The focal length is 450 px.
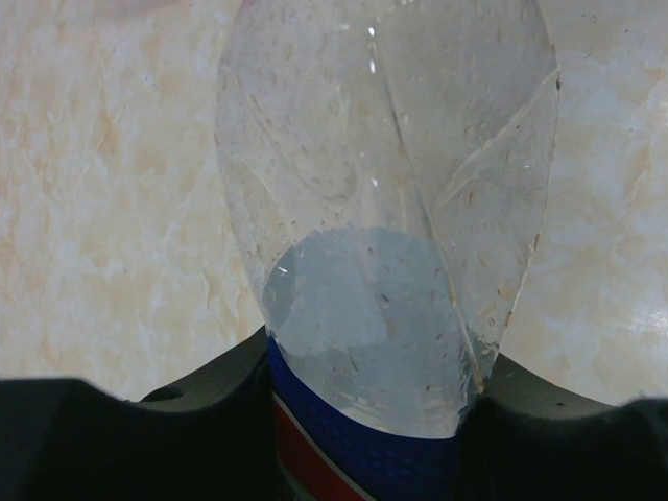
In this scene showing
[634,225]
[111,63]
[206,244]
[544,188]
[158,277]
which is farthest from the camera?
[111,63]

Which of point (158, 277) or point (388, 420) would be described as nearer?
point (388, 420)

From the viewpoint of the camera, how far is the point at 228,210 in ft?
1.03

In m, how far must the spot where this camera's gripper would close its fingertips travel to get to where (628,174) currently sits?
0.14

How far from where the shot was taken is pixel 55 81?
0.43m

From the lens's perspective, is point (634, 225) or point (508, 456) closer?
point (508, 456)

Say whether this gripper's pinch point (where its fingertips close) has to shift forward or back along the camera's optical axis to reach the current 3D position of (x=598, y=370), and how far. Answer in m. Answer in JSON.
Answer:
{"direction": "forward", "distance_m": 0.045}

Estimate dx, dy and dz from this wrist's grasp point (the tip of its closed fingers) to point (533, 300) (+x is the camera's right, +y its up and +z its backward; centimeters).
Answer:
(8.6, -0.4, -6.1)

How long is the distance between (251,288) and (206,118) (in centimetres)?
12.9

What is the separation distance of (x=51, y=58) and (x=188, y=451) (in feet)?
1.65

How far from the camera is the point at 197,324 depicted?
321 mm

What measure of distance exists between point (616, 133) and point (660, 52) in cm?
3.8

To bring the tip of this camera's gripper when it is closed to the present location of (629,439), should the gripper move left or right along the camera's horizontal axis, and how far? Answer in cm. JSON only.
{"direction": "right", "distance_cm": 1.9}

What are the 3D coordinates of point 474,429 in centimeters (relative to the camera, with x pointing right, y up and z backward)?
(2.7, -3.4, -8.4)

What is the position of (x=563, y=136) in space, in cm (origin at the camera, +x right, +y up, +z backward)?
(10.9, 5.5, -20.7)

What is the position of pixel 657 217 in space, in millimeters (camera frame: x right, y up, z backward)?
(141, 14, -186)

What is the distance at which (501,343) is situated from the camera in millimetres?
216

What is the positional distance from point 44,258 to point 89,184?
0.09 m

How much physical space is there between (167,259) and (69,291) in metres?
0.12

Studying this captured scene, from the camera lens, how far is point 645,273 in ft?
0.61

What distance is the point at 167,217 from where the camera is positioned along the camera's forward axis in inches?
13.51

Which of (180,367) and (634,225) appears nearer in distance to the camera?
(634,225)

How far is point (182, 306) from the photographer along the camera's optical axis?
329 millimetres

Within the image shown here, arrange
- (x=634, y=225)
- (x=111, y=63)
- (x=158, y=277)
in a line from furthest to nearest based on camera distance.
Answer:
1. (x=111, y=63)
2. (x=158, y=277)
3. (x=634, y=225)

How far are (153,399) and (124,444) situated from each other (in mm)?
34

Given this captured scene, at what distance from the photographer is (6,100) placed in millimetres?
475

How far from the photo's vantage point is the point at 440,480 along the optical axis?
0.09m
